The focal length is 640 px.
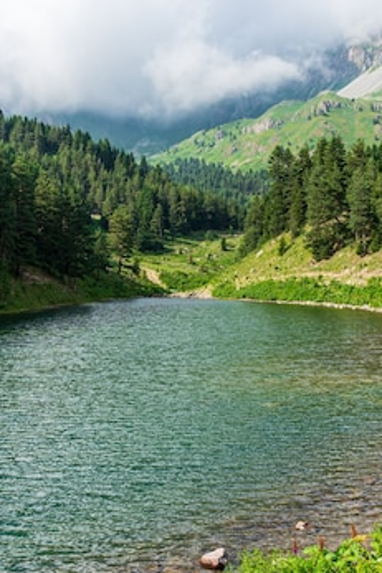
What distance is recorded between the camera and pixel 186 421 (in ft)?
114

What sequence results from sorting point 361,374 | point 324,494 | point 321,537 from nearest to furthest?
point 321,537 → point 324,494 → point 361,374

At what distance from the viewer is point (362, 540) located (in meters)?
18.8

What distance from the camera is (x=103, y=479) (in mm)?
26555

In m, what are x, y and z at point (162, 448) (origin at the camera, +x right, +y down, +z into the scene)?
(-1.26, 7.43, 30.18)

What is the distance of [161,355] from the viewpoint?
189ft

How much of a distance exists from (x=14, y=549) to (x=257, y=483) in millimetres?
9265

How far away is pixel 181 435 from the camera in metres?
32.2

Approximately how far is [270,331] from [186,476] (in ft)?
152

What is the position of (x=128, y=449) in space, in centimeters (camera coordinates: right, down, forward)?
(-286, 752, 3032)

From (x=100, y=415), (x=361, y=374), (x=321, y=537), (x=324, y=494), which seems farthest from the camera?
(x=361, y=374)

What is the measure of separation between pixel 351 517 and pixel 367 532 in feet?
4.20

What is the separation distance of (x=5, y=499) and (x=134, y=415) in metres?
12.5

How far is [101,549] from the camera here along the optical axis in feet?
66.8

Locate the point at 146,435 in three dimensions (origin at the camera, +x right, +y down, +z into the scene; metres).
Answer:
(-2.18, 7.35, 32.51)

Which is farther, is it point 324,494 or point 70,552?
point 324,494

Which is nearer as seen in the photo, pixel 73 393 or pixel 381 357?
pixel 73 393

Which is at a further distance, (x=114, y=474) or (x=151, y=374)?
(x=151, y=374)

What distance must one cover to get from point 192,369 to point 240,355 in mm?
6809

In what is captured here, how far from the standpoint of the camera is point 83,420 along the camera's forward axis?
36.0 m

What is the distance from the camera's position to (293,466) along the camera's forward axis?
89.2 ft

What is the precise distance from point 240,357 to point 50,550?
36.0m

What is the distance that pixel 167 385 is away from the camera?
146 ft
